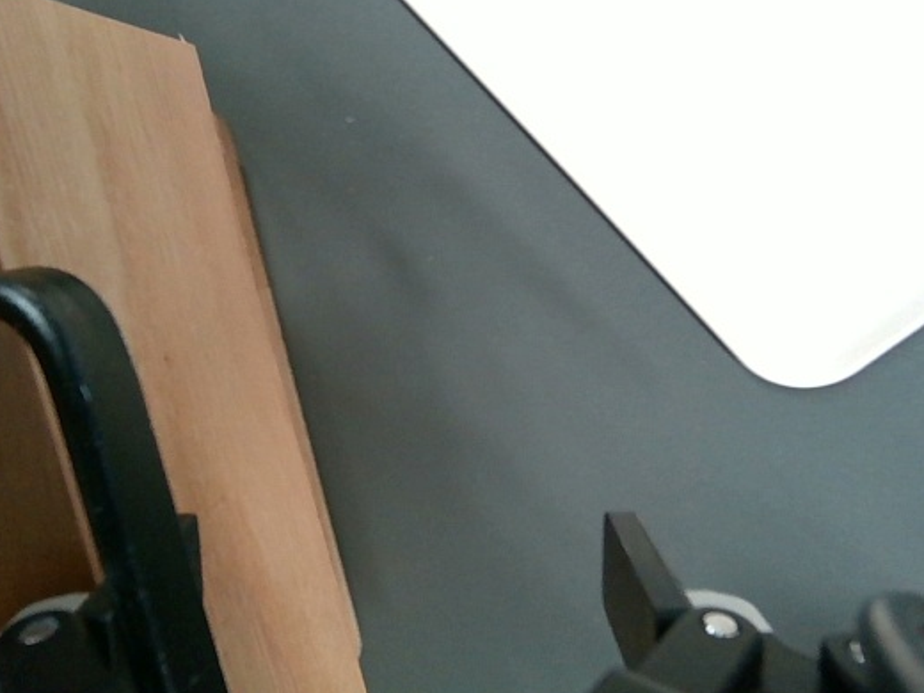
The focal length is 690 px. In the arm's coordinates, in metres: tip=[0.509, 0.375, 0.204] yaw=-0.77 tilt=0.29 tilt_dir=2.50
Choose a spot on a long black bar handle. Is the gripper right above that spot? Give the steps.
Long black bar handle: pixel (48, 306)
Where the gripper would land: (540, 321)
Offset right in the picture ≈ -0.038 m
Offset up in the picture ≈ 0.059 m
Picture right, in the arm's axes = (cos(yaw), sin(yaw)) = (cos(-0.77), sin(-0.77)) = (0.718, -0.696)
Picture up, in the arm's axes = (-sin(yaw), cos(yaw)) = (0.696, 0.718)
Move = offset right × picture right + offset up × picture up = -0.038 × (0.718, -0.696) + 0.059 × (0.696, 0.718) = (0.014, 0.069) m
New position = tip + move = (0.509, 0.375) + (0.014, 0.069) = (0.523, 0.444) m
Length of the move = √(0.014² + 0.069²) = 0.070 m
Lined up (within 0.02 m)? 0.070 ≥ 0.02, so no
